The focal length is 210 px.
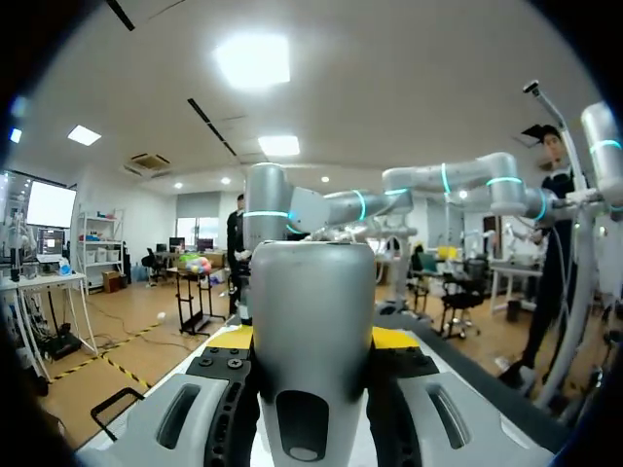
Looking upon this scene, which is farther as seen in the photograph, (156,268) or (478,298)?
(156,268)

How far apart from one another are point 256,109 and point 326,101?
0.853 m

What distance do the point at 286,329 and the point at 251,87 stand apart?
2385 millimetres

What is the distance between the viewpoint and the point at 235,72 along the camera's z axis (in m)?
1.278

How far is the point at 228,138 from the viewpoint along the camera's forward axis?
268.8cm

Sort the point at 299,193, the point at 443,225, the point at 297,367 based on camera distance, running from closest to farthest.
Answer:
the point at 297,367, the point at 299,193, the point at 443,225

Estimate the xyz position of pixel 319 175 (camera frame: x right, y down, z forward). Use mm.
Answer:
(72, -1402, 4305)

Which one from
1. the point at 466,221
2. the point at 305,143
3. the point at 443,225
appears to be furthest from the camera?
the point at 443,225

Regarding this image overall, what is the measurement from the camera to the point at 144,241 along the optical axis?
3765mm

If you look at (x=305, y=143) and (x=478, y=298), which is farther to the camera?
(x=305, y=143)

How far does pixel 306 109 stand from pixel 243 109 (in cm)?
77.1

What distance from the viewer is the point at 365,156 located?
342.9 centimetres

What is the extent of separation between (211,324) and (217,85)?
2.757 metres

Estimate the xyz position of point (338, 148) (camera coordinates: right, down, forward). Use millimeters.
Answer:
(366, -1548, 3209)

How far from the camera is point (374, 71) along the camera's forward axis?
1437mm

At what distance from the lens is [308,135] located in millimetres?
2814

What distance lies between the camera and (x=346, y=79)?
1599 mm

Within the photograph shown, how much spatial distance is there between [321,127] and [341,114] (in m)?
0.424

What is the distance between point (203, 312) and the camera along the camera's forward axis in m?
2.499

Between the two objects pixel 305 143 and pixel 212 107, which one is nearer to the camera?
pixel 212 107

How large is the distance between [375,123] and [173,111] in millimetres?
2644

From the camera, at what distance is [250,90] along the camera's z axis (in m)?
1.716

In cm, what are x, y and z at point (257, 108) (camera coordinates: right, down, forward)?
(-71.4, -160.1, 205.5)
